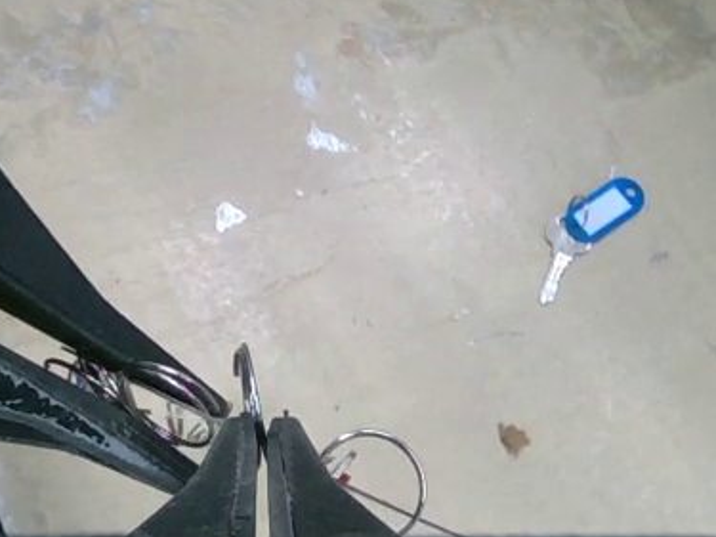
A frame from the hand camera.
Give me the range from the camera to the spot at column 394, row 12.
50.0 cm

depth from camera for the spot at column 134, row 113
47.4 cm

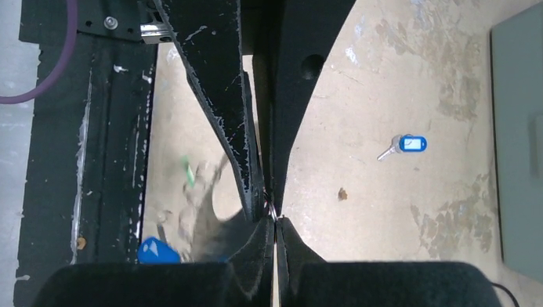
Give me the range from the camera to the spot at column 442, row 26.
50.9 cm

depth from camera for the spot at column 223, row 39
9.2 cm

